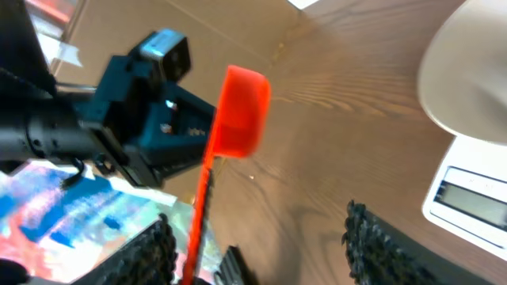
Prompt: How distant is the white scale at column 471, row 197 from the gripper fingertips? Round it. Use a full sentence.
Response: The distance separating the white scale at column 471, row 197 from the fingertips is 0.26 metres.

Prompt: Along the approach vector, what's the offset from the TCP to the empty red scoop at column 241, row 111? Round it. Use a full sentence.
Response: Projected onto the approach axis, the distance from the fingertips to the empty red scoop at column 241, row 111 comes to 0.07 metres.

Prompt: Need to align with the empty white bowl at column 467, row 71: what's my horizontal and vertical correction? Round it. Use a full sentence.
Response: Getting the TCP in line with the empty white bowl at column 467, row 71 takes 0.21 metres right and 0.03 metres up.

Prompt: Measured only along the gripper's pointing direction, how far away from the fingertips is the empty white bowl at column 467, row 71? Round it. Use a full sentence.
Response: Ignoring sideways offset, the empty white bowl at column 467, row 71 is ahead of the fingertips along the gripper's pointing direction by 0.19 metres.

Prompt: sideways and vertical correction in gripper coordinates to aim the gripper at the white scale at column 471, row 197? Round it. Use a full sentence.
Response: To line the gripper up with the white scale at column 471, row 197 in its own frame, it should move 0.21 metres right and 0.08 metres down.

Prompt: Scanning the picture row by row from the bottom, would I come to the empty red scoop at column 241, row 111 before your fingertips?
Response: No.

